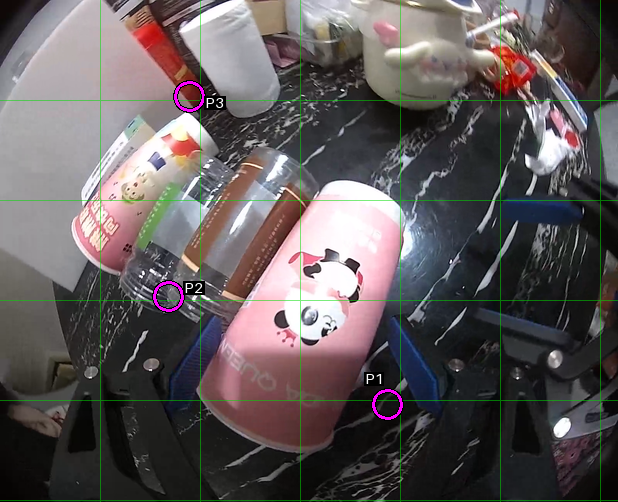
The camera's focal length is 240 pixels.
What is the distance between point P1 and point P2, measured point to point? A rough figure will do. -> approx 18 cm
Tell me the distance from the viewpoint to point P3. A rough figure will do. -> Approximately 24 cm.
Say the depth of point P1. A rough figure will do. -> Depth: 14 cm.
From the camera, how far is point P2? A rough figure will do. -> The camera is 14 cm from point P2.
